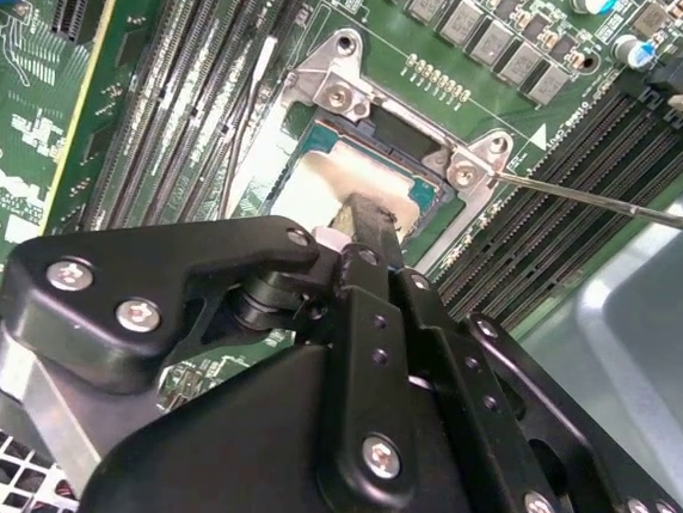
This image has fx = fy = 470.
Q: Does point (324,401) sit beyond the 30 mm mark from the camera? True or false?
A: True
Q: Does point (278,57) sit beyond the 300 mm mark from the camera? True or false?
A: False
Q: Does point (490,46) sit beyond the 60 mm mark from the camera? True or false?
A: True
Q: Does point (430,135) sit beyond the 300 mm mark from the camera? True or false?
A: False
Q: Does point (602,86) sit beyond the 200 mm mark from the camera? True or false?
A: False
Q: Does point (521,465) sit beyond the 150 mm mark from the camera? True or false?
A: False
